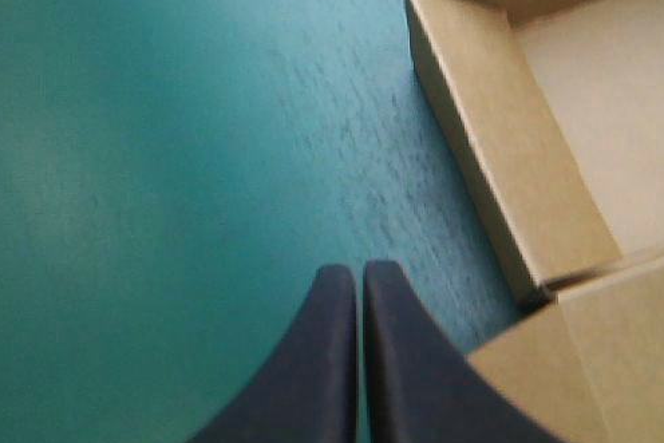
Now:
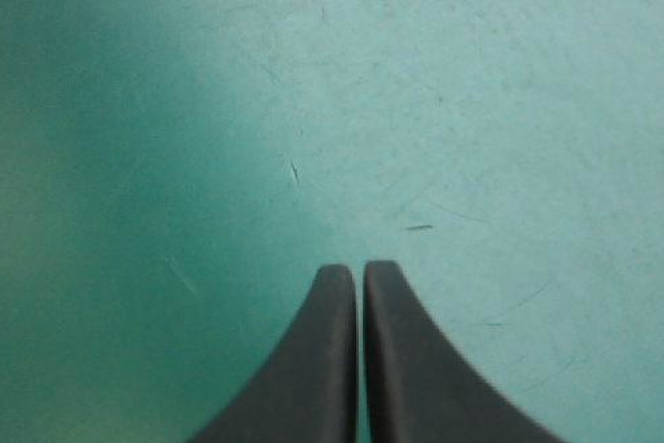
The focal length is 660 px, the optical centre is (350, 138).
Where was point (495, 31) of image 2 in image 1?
out of view
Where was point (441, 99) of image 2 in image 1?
out of view
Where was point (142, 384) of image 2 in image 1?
out of view
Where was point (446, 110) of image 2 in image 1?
out of view
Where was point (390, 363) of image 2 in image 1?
on the gripper
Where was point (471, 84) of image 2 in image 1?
out of view
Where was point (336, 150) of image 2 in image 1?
out of view
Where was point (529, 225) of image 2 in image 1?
out of view
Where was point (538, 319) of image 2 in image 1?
out of view
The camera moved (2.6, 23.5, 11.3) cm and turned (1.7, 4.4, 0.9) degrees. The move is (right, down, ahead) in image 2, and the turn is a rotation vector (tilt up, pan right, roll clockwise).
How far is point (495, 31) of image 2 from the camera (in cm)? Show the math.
Match in image 1: out of view, so can't triangulate
Depth ≈ 26.4 cm
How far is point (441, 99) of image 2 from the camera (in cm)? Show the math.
Match in image 1: out of view, so can't triangulate
Depth ≈ 25.4 cm
